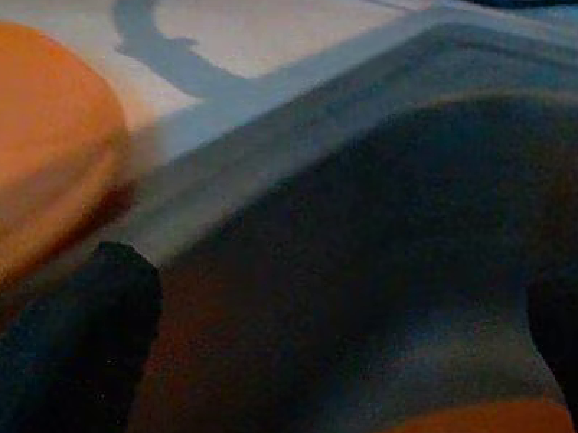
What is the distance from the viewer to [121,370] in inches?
3.26

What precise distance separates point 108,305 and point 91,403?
0.014 meters

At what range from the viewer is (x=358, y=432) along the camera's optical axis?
0.941 feet

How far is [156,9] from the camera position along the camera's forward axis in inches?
14.80

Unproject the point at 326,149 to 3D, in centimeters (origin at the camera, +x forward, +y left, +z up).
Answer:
(23.7, -1.6, 2.7)

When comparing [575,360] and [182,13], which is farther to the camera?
[182,13]

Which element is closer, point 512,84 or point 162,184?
point 162,184

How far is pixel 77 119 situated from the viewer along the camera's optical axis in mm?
216

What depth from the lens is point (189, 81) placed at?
286 millimetres

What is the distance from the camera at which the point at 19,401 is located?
0.061m

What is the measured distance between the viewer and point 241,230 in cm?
20.5

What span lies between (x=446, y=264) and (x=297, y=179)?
13.1cm

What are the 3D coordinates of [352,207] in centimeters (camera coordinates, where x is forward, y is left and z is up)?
(25.8, -2.9, 0.4)

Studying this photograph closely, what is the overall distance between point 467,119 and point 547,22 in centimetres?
12.0

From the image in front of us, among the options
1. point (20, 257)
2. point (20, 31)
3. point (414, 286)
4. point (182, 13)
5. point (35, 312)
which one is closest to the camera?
point (35, 312)

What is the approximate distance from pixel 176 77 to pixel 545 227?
0.692 ft

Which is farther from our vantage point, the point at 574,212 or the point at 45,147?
the point at 574,212

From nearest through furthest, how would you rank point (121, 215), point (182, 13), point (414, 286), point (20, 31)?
1. point (121, 215)
2. point (20, 31)
3. point (414, 286)
4. point (182, 13)

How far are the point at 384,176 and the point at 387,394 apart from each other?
12.6 cm

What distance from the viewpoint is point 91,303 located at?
0.080 m

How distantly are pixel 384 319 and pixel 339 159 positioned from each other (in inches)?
4.34

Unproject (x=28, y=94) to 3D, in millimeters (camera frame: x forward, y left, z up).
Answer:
(234, 104, 48)

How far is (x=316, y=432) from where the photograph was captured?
0.277 metres
